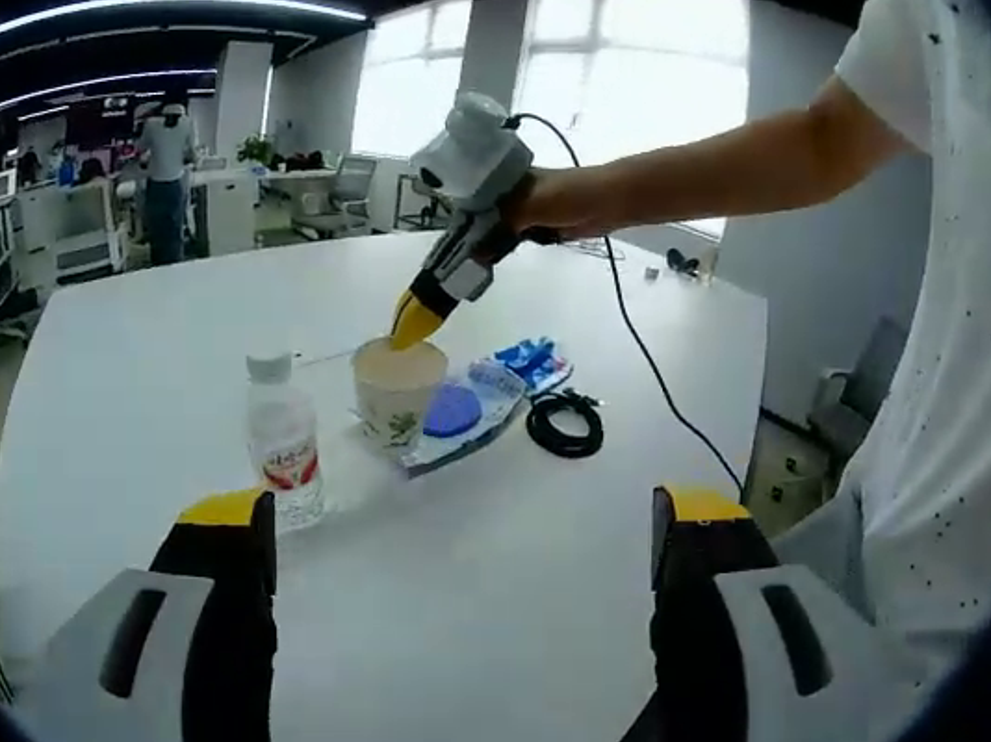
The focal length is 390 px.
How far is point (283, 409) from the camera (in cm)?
24.3
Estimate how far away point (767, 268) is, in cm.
175.8
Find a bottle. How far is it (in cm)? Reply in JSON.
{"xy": [281, 418], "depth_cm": 24.2}
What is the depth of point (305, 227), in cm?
313.3
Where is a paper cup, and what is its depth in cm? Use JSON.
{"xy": [398, 383], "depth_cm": 27.5}
